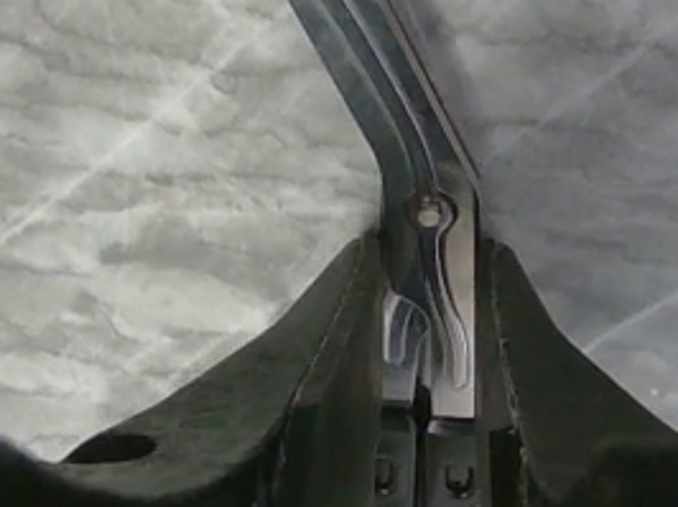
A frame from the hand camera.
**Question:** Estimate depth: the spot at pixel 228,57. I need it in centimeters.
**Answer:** About 13.2 cm.

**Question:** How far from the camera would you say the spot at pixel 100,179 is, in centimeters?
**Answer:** About 14.8 cm.

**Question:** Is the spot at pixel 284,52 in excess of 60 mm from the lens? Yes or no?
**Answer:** Yes.

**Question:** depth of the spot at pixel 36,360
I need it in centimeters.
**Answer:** About 17.4 cm.

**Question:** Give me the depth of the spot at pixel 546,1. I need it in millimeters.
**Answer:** About 121 mm.

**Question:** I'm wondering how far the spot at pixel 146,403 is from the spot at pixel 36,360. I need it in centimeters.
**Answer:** About 1.9 cm.

